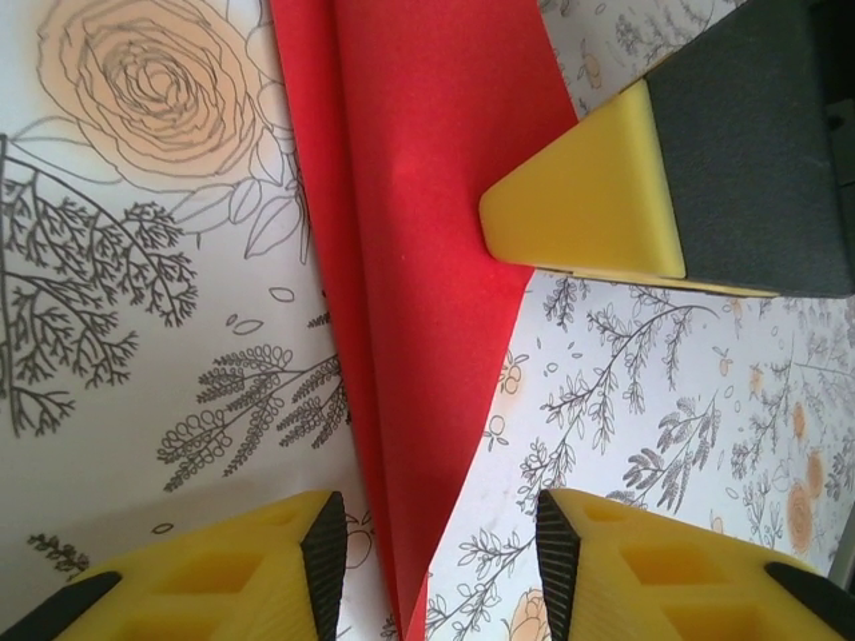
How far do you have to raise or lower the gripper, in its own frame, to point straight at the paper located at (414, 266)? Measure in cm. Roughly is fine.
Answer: 3 up
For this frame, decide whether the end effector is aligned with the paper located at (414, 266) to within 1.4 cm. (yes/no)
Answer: no
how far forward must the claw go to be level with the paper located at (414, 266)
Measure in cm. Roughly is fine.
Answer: 4
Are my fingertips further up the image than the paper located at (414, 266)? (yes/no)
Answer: no
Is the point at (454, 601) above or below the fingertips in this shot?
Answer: below
